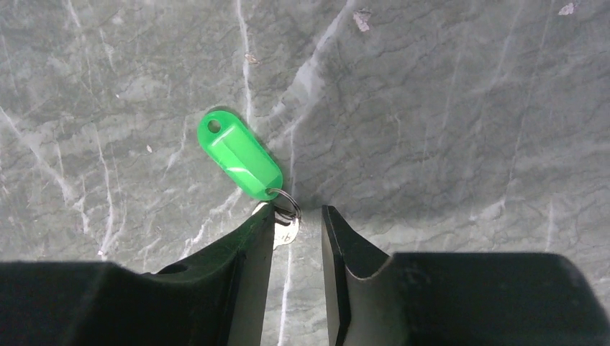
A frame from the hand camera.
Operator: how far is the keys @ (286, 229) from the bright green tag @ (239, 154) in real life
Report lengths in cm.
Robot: 5 cm
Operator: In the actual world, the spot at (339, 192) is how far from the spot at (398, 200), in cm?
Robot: 3 cm
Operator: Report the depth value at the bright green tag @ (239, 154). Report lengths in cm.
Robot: 14 cm
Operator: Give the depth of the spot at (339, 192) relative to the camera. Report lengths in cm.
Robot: 15 cm
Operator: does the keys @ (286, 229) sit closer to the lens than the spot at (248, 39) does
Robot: no
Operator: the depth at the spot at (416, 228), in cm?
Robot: 15 cm
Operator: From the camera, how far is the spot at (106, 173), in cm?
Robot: 16 cm
